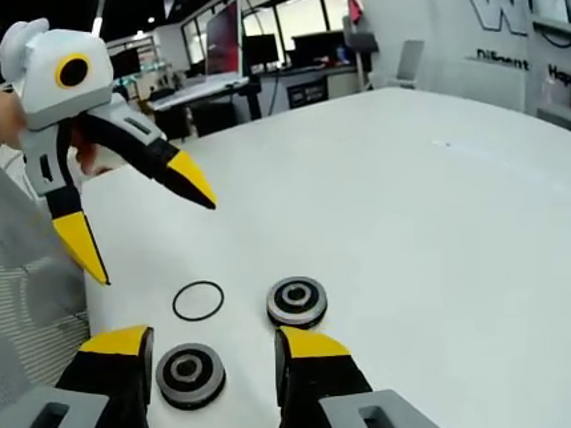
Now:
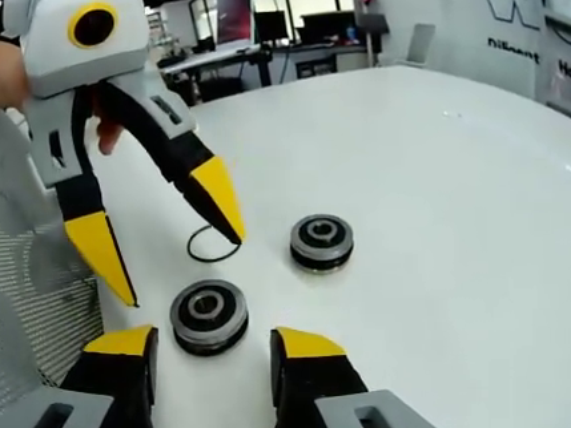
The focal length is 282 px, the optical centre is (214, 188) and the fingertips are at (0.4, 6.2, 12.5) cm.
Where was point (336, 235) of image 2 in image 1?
[310, 297]
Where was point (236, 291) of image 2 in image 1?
[213, 354]
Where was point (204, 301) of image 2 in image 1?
[185, 364]
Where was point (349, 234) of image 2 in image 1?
[322, 294]
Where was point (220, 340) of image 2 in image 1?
[202, 397]
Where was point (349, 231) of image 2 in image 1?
[322, 292]
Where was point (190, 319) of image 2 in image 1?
[174, 381]
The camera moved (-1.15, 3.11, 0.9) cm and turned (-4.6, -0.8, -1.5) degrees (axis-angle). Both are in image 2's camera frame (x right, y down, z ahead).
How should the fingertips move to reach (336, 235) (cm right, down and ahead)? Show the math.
Same point in image 1: (310, 297)
Lens distortion: too large to triangulate
Depth by eye ≈ 16.5 cm
Right of the camera ≈ 7.7 cm
Down from the camera ≈ 3.0 cm
Offset = (right, down, depth) − fingertips = (7.7, 3.0, 16.5) − (0.4, 6.2, 12.5) = (7.3, -3.2, 4.0) cm
Between the fingers? no
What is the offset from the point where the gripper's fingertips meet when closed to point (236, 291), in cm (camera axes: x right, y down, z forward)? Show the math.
Same point in image 1: (213, 354)
Lens distortion: too large to triangulate
Depth by eye ≈ 14.6 cm
Right of the camera ≈ 1.2 cm
Down from the camera ≈ 5.6 cm
Offset = (right, down, depth) − fingertips = (1.2, 5.6, 14.6) − (0.4, 6.2, 12.5) = (0.8, -0.6, 2.1) cm
Between the fingers? no
